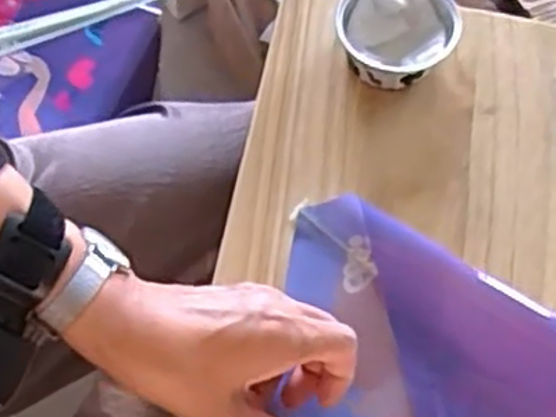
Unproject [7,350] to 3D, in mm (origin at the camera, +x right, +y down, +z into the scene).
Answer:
(-133, 70, 441)

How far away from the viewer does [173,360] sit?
0.453 metres

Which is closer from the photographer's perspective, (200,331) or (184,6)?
(200,331)

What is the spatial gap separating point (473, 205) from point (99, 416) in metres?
0.445

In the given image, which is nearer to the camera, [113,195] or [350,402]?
[350,402]

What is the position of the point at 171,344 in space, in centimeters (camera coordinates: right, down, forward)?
(-5.3, 6.8, 45.2)

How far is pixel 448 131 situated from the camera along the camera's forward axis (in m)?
0.627

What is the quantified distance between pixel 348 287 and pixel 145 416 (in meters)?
0.336

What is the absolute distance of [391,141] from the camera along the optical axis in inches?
24.66

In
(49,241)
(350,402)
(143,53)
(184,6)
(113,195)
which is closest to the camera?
(49,241)

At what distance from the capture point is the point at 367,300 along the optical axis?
0.570 metres

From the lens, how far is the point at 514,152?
62.1 cm

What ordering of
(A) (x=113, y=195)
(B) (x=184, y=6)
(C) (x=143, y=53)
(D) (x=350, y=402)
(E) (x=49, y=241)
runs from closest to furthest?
(E) (x=49, y=241) < (D) (x=350, y=402) < (A) (x=113, y=195) < (C) (x=143, y=53) < (B) (x=184, y=6)

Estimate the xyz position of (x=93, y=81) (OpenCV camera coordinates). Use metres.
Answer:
(-0.199, -0.137, 0.962)

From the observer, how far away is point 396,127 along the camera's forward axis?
0.633 meters

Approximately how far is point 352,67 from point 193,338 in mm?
265

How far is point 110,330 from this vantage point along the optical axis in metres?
0.446

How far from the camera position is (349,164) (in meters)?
0.621

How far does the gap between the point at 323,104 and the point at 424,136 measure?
74mm

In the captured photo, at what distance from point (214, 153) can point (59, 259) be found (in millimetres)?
224

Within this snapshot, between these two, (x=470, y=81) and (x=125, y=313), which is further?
(x=470, y=81)

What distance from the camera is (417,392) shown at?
1.766 feet
